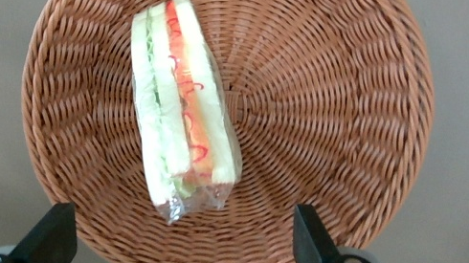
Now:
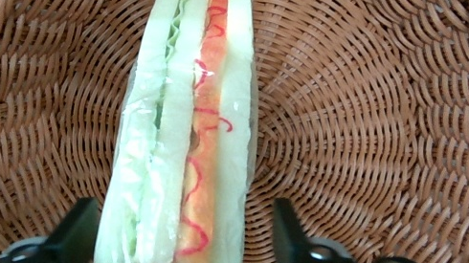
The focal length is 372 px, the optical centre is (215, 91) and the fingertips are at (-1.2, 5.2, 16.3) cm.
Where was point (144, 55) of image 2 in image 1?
[136, 66]
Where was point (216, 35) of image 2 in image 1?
[176, 36]
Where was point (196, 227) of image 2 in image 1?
[199, 146]
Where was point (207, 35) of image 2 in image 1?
[171, 39]
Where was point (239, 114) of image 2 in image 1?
[205, 76]
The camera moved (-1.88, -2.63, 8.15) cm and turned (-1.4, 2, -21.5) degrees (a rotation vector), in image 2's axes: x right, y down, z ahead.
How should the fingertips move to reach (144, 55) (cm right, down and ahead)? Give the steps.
In image 1: (136, 66)
Lens distortion: small
With the camera's turn undone = (136, 66) rotated by (1.4, -2, 21.5) degrees = (139, 27)
Shift in y = 27 − 55 = -28 px
Pixels from centre = 27 − 91 = -64 px
Depth = (focal length × move down − pixels from centre × move ahead) / shift = (372 × (-2.63) − (-64) × 8.15) / (-28) = (-978.36 − (-521.6)) / (-28) = -456.76 / (-28) = 16.3 cm
Right of the camera = (x − centre x) × depth / focal length = (144 − 215) × 16.3 / 372 = -3.1 cm
Down from the camera = (y − centre y) × depth / focal length = (55 − 91) × 16.3 / 372 = -1.6 cm
Offset = (right, down, depth) − fingertips = (-3.1, -1.6, 16.3) − (-1.2, 5.2, 16.3) = (-1.9, -6.8, 0.0) cm
Between the fingers? no
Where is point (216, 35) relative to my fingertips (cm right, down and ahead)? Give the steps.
In image 1: (176, 36)
Lens distortion: small
With the camera's turn undone = (176, 36) rotated by (1.4, -2, 21.5) degrees = (188, 14)
Shift in x = 188 − 216 = -28 px
Pixels from centre = 188 − 215 = -27 px
Depth = (focal length × move right − pixels from centre × move ahead) / shift = (372 × (-1.88) − (-27) × 8.15) / (-28) = (-699.36 − (-220.05)) / (-28) = -479.31 / (-28) = 17.1 cm
Right of the camera = (x − centre x) × depth / focal length = (216 − 215) × 17.1 / 372 = 0.0 cm
Down from the camera = (y − centre y) × depth / focal length = (35 − 91) × 17.1 / 372 = -2.6 cm
Offset = (right, down, depth) − fingertips = (0.0, -2.6, 17.1) − (-1.2, 5.2, 16.3) = (1.2, -7.8, 0.8) cm
Between the fingers? no
